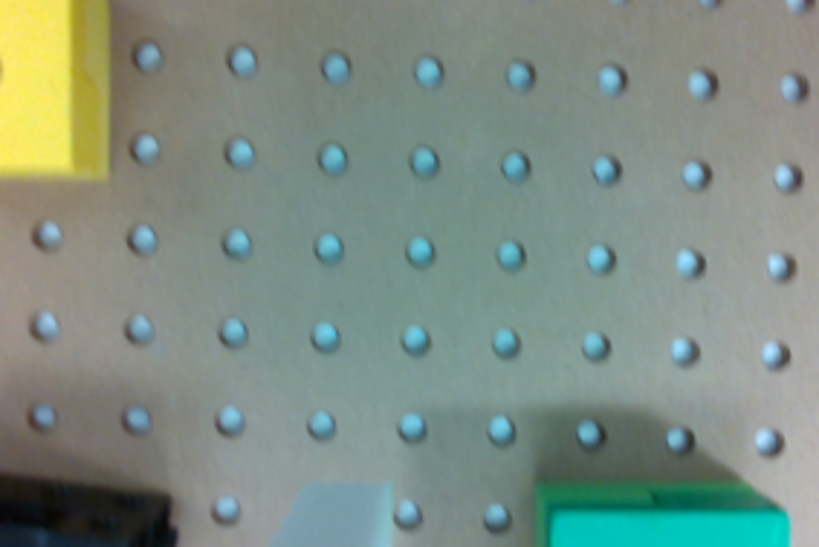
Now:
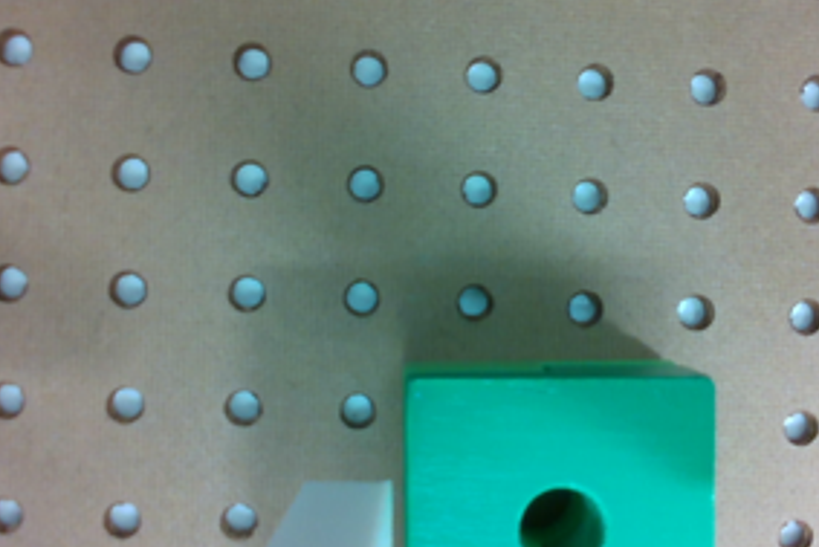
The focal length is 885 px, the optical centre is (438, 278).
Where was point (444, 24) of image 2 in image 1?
[570, 218]
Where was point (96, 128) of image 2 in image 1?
[299, 302]
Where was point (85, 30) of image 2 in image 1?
[291, 226]
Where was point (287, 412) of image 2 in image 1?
[443, 522]
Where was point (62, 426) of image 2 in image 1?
[270, 532]
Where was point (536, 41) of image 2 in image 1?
[643, 231]
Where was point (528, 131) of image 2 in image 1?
[636, 301]
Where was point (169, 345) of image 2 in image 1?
[352, 470]
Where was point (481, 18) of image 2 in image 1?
[600, 213]
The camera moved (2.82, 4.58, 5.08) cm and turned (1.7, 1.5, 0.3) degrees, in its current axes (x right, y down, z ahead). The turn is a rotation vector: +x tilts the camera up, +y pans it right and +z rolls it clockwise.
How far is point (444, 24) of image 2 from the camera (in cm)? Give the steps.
Match in image 1: (570, 218)
Lens distortion: small
Corrected for the turn = (570, 218) rotated by (-1.7, -1.5, -0.3) degrees = (546, 244)
Disparity in y = 244 - 24 = 220 px
Pixels from centre = 244 - 278 = -34 px
Depth = (focal length · move down - pixels from centre · move ahead) / disparity = (885 · 4.58 - (-34) · 5.08) / 220 = (4053.3 - (-172.72)) / 220 = 4226.02 / 220 = 19.2 cm
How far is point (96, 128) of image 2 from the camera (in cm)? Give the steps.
Match in image 1: (299, 302)
Lens distortion: small
Corrected for the turn = (299, 302) rotated by (-1.7, -1.5, -0.3) degrees = (275, 329)
Disparity in y = 329 - 128 = 201 px
Pixels from centre = 329 - 278 = 51 px
Depth = (focal length · move down - pixels from centre · move ahead) / disparity = (885 · 4.58 - 51 · 5.08) / 201 = (4053.3 - 259.08) / 201 = 3794.22 / 201 = 18.9 cm
